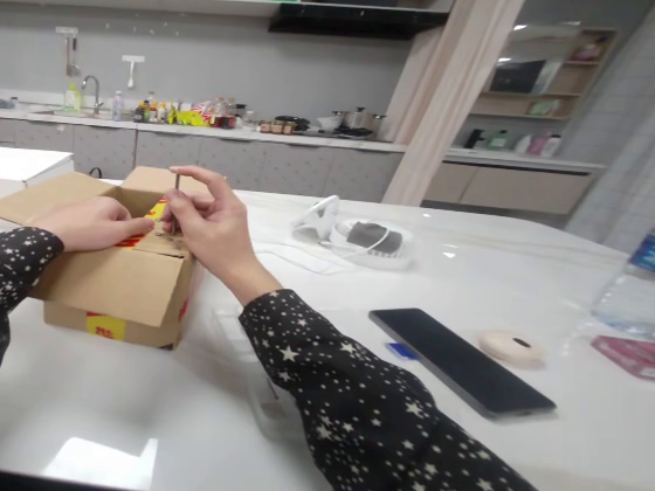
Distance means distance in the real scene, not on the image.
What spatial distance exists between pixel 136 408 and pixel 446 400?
30.2 cm

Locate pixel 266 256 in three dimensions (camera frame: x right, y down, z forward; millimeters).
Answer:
(-101, 30, 661)

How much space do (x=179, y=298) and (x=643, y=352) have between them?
0.573m

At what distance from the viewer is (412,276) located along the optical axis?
767 millimetres

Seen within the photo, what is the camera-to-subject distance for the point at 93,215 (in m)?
0.284

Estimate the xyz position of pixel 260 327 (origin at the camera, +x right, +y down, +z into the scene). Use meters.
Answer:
(-0.056, 0.091, 0.331)

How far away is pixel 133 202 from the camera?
487 millimetres

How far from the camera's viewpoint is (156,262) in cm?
30.3

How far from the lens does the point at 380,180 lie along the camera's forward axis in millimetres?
2689

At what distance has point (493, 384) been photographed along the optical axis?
1.684ft

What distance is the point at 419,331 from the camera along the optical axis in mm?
570

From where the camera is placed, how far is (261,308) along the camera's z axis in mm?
330

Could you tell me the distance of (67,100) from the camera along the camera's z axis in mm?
2074

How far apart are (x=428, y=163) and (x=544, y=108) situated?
1.418 meters

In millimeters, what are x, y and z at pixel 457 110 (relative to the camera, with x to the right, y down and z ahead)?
(671, -985, 2324)
